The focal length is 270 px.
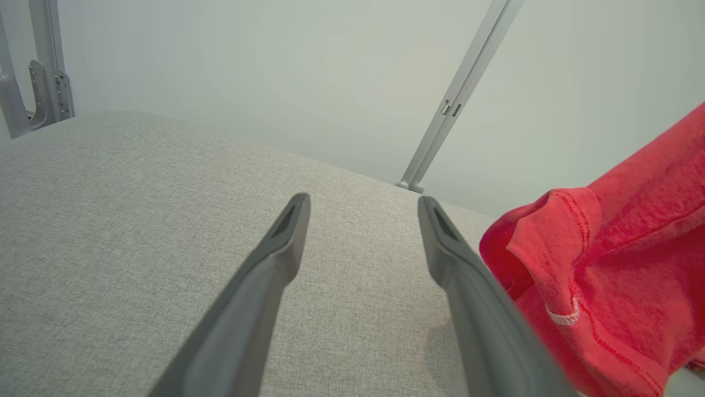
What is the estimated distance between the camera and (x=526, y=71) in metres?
0.645

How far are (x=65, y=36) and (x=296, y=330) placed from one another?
88.6 centimetres

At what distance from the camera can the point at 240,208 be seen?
0.290 meters

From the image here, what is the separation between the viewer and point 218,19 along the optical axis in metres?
0.589

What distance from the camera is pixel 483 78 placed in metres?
0.658

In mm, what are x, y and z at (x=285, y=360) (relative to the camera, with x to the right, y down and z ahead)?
(-46, 122, 189)

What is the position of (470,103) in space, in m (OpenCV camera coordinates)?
(0.309, -0.219, 0.691)

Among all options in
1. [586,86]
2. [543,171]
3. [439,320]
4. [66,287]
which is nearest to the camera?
[66,287]

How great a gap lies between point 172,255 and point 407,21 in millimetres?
624

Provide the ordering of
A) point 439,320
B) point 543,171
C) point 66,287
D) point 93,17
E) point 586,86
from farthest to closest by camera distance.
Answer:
point 543,171
point 586,86
point 93,17
point 439,320
point 66,287

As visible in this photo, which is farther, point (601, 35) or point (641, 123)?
point (641, 123)

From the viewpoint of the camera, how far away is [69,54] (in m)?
0.623

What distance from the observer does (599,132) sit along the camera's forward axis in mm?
721

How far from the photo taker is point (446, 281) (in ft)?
0.259

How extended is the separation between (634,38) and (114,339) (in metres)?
1.039

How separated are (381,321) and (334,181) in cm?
22.3

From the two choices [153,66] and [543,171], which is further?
[543,171]

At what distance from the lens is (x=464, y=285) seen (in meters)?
0.070

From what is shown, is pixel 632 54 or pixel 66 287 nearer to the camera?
pixel 66 287

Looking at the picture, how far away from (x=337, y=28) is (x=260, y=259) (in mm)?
644

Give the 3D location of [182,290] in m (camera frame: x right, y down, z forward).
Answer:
(-0.128, 0.078, 0.202)

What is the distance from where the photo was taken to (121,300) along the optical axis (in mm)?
183

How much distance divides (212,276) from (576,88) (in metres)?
0.883
